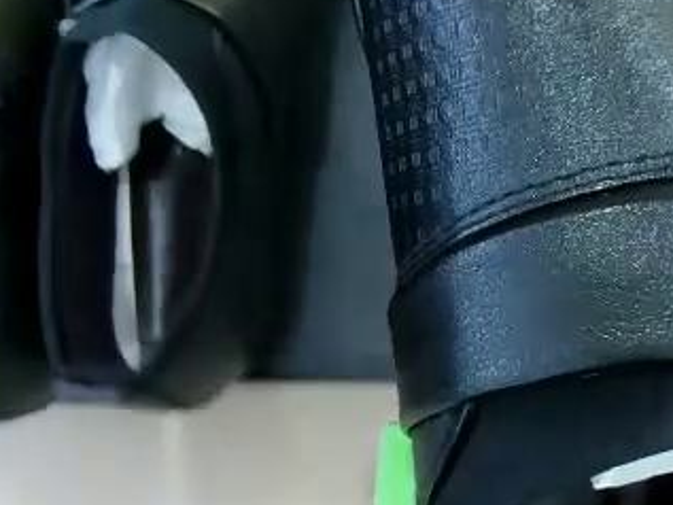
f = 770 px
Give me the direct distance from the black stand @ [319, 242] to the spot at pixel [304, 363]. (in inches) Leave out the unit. 1.9
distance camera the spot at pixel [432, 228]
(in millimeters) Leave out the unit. 119
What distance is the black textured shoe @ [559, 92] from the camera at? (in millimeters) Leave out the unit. 109
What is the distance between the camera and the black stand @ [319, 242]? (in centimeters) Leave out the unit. 29.8
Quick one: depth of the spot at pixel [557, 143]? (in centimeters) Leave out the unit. 10.7
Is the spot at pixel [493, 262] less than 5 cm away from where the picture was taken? no
